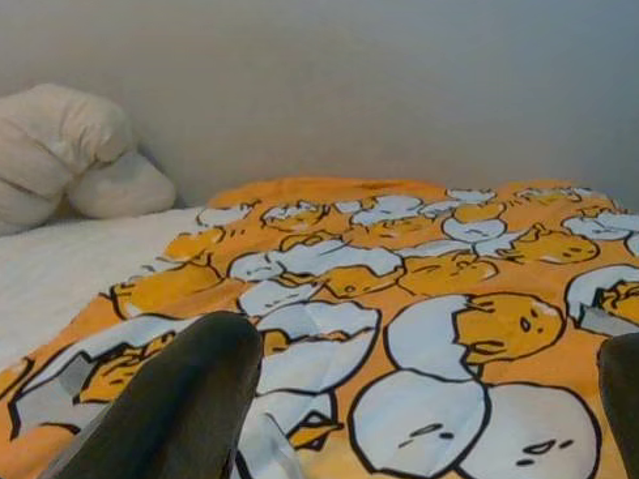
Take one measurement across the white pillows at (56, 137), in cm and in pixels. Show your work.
Real span ≈ 23.5 cm
Edge pixels: (48, 84), (68, 204)
Span in the image = sqrt((68 - 48)^2 + (204 - 84)^2) = 122 px
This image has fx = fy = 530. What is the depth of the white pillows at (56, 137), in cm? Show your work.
Depth = focal length * real span / span in the image = 530 * 23.5 / 122 = 102.1 cm
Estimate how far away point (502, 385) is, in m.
0.430
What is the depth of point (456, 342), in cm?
50.0
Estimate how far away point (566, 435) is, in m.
0.353
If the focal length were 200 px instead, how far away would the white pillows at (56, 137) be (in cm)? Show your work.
Depth = focal length * real span / span in the image = 200 * 23.5 / 122 = 38.5 cm
